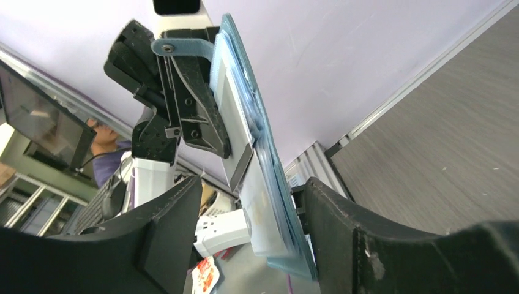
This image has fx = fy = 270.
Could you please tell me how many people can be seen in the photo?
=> There is one person, partly visible at the left.
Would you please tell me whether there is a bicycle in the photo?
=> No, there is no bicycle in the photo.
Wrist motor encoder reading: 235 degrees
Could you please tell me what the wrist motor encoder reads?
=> 235 degrees
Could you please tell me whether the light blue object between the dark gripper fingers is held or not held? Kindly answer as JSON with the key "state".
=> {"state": "held"}
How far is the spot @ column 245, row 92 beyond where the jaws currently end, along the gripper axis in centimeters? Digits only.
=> 3.9
